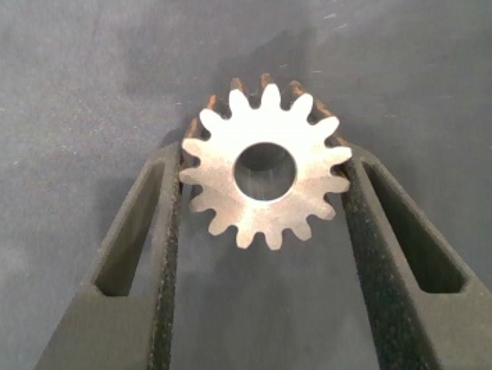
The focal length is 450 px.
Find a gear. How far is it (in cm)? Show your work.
Position in the image: (264, 131)
Edge pixels: (259, 231), (272, 84)
Apparent span = √((272 - 259)² + (231 - 84)²) = 148 px
Actual span ≈ 3.7 cm
Distance from the camera = focal length · actual span / apparent span = 450 · 3.7 / 148 = 11.2 cm
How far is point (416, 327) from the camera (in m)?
0.072
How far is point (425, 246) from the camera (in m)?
0.087
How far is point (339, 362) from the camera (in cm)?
17.8
